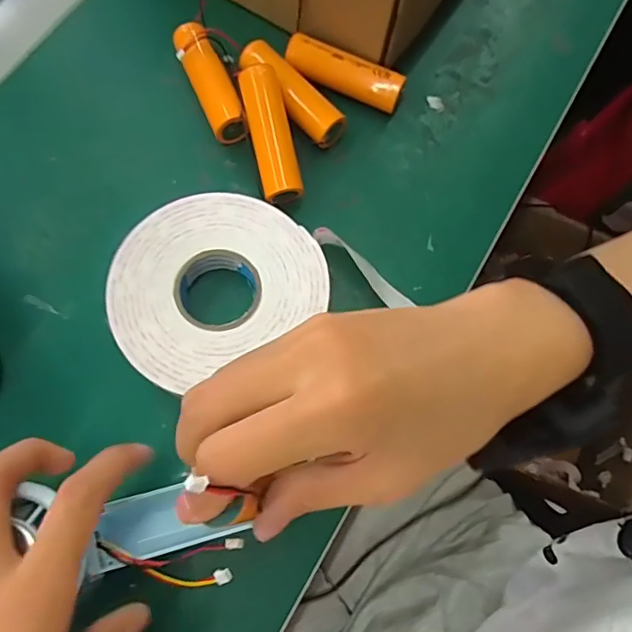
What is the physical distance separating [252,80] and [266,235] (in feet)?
0.297

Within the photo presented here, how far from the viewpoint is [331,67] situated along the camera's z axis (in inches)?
12.14

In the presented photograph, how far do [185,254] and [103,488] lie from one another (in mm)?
125

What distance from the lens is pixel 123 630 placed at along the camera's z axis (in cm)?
18.5

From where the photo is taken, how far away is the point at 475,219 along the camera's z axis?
30.9 centimetres

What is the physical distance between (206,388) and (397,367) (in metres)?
0.061

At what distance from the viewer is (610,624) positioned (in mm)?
187

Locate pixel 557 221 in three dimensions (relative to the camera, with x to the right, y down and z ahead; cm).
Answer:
(35.5, -13.9, 77.0)

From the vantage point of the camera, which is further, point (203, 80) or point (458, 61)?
point (458, 61)

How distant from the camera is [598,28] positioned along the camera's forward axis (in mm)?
358

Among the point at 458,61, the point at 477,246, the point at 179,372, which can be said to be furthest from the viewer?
the point at 458,61

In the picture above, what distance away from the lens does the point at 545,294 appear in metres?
0.194

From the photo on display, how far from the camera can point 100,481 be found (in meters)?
0.182

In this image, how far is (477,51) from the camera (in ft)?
1.147

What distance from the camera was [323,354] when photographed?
0.150m

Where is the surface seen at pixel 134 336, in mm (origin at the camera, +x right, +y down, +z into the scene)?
(-88, 10, 248)

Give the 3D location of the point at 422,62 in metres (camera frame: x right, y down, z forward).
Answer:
(0.069, -0.164, 0.340)

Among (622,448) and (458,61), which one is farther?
(622,448)

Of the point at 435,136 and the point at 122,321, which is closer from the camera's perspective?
the point at 122,321

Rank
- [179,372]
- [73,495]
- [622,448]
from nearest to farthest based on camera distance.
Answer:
[73,495] → [179,372] → [622,448]

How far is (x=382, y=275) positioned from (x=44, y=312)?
18.3 cm

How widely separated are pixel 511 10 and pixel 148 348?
334 mm
